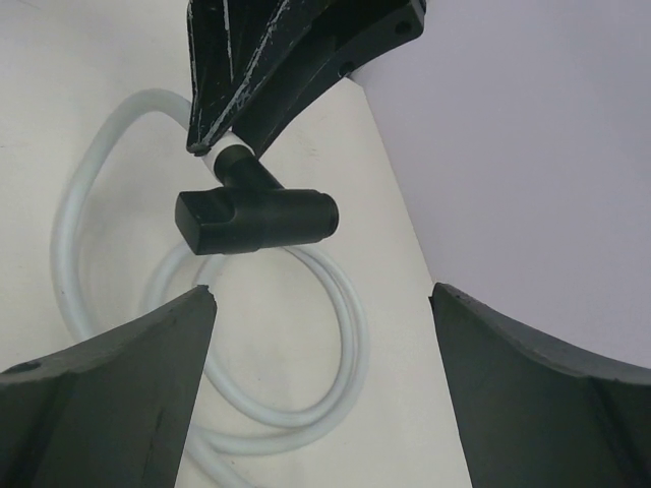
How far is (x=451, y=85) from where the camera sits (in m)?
0.74

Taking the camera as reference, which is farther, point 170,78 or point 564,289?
point 564,289

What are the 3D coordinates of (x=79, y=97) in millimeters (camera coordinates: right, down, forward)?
(-251, -155, 400)

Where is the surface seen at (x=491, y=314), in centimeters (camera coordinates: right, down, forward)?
(4.6, 1.8, 11.1)

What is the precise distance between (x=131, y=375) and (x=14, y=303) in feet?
0.89

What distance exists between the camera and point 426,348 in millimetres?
614

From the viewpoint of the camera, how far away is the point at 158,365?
0.332 ft

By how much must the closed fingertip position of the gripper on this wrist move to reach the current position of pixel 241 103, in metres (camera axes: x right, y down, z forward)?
(-0.038, -0.086, 0.034)

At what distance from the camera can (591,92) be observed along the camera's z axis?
56.6 cm

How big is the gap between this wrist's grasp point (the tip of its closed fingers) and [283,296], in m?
0.32

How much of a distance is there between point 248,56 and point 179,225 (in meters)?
0.09

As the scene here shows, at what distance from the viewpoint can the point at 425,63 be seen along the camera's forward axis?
0.79m

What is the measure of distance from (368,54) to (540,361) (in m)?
0.18

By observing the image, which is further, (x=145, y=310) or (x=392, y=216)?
(x=392, y=216)

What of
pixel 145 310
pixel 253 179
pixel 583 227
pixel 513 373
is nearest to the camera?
pixel 513 373

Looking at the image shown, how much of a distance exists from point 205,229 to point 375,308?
0.46 meters

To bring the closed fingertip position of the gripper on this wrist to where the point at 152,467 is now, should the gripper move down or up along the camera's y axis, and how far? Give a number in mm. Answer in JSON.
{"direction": "down", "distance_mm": 37}

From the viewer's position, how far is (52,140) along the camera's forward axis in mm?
360

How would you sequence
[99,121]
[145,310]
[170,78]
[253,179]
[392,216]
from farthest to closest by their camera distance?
[392,216] > [170,78] > [99,121] > [145,310] > [253,179]

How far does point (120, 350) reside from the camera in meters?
0.09

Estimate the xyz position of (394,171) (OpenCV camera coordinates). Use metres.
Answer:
(0.139, -0.161, 0.820)

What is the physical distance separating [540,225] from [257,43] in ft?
1.81

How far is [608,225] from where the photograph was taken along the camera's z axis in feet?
1.75

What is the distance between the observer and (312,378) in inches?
17.35

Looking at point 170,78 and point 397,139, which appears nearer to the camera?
point 170,78

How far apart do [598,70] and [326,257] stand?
1.556ft

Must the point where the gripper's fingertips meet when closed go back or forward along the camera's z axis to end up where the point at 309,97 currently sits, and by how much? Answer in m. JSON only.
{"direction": "forward", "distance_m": 0.057}
